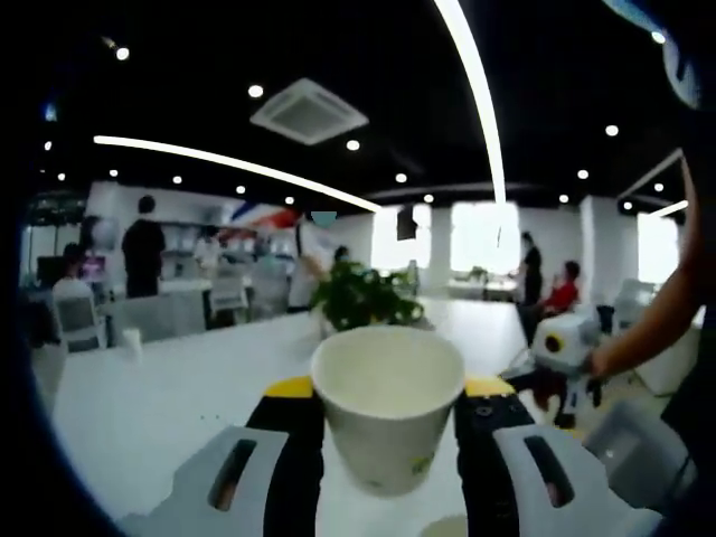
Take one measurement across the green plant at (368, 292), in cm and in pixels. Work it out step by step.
True size ~ 31.2 cm
Endpoints: (311, 298), (402, 290)
Size in pixels = sqrt((402 - 311)**2 + (298 - 290)**2) = 91 px
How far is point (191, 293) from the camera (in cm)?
195.5
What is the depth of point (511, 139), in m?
2.647
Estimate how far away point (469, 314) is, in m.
1.385
